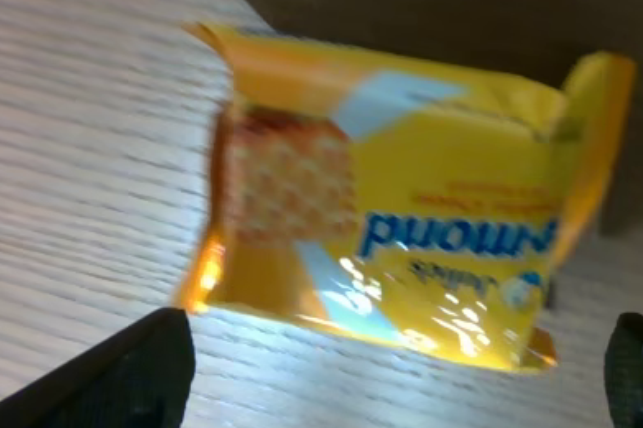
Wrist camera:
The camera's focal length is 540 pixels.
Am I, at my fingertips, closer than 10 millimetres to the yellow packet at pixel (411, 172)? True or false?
False.
